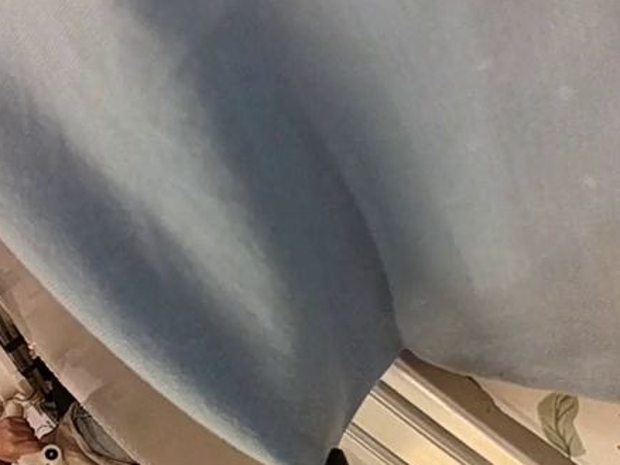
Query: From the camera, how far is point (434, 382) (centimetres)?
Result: about 10.5 cm
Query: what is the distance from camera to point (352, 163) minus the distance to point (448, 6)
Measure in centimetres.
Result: about 2.4 cm
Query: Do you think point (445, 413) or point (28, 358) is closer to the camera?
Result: point (445, 413)
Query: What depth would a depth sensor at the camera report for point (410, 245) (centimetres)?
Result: about 8.9 cm
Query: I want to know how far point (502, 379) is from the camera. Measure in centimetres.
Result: about 9.2 cm
